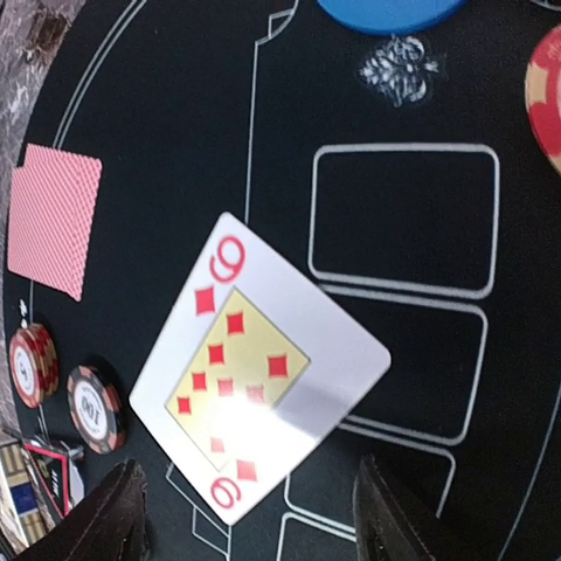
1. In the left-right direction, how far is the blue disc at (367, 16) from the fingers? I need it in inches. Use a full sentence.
The side offset from the fingertips to the blue disc at (367, 16) works out to 1 inch right.
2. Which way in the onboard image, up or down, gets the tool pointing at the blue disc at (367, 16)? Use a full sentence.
To point right at the blue disc at (367, 16), the image-frame shift for the gripper is up.
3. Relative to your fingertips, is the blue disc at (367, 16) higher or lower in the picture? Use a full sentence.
The blue disc at (367, 16) is higher in the picture.
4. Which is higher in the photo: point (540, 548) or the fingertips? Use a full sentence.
The fingertips are higher in the photo.
